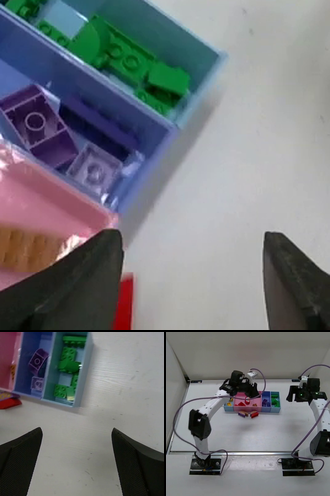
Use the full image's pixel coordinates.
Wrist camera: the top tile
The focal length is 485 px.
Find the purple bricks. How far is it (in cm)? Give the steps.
Pixel: (57, 128)
Edge pixels: (17, 91), (68, 166)
Size in the image = sqrt((68 - 17)^2 + (166 - 91)^2) = 91 px
Physical size ≈ 6.3 cm
Depth = focal length * physical size / size in the image = 485 * 6.3 / 91 = 33.6 cm
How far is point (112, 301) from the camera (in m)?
0.139
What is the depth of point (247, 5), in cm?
47.4
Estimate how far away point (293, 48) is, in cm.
48.0
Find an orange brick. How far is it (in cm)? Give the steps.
Pixel: (20, 247)
Edge pixels: (14, 272), (24, 228)
Size in the image = sqrt((24 - 14)^2 + (272 - 228)^2) = 45 px
Physical size ≈ 3.2 cm
Depth = focal length * physical size / size in the image = 485 * 3.2 / 45 = 34.5 cm
